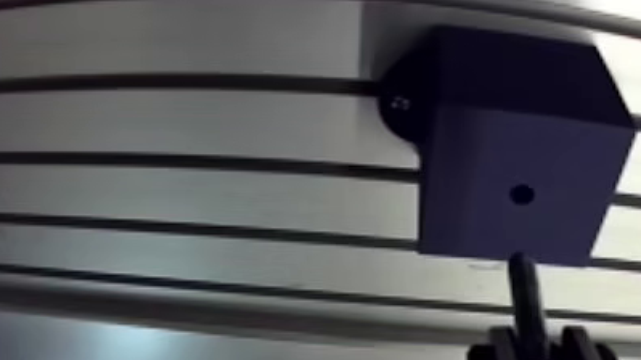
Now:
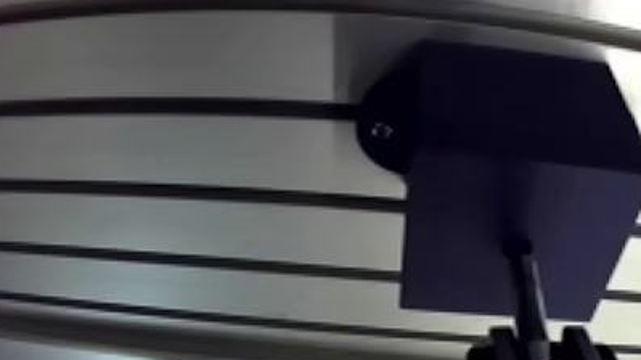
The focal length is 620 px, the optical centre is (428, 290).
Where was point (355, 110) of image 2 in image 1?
[377, 86]
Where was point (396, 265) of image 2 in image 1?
[412, 233]
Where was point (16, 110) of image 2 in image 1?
[61, 85]
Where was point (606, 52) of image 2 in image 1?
[595, 36]
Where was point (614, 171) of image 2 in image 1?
[601, 124]
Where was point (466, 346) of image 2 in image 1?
[469, 315]
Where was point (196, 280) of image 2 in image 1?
[220, 250]
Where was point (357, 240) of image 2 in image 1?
[372, 209]
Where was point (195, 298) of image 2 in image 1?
[217, 268]
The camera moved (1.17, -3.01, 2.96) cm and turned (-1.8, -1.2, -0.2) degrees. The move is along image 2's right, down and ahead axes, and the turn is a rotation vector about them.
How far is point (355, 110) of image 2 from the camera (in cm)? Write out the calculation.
Match in image 1: (377, 86)
Lens distortion: too large to triangulate
Estimated depth ≈ 24.9 cm
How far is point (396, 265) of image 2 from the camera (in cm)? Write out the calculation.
Match in image 1: (412, 233)
Lens distortion: small
Corrected for the turn = (412, 233) rotated by (1.8, 1.2, 0.2) degrees = (425, 213)
Disparity in y = 213 − 265 = -52 px
Pixels from centre = 213 − 290 = -77 px
Depth = (focal length × move down − pixels from centre × move ahead) / disparity = (620 × (-3.01) − (-77) × 2.96) / (-52) = (-1866.2 − (-227.92)) / (-52) = -1638.28 / (-52) = 31.5 cm
